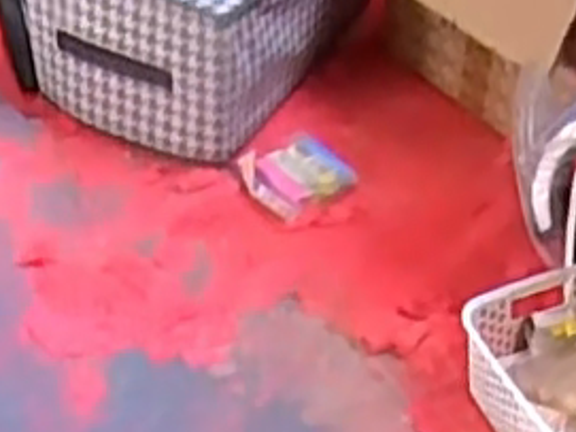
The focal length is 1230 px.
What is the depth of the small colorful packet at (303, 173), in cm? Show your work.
Opposite edges: (251, 197), (334, 152)
Actual size ≈ 10.7 cm
Size in the image = √((334 - 251)² + (197 - 152)²) = 94 px
Depth = focal length · actual size / size in the image = 1230 · 10.7 / 94 = 140.0 cm
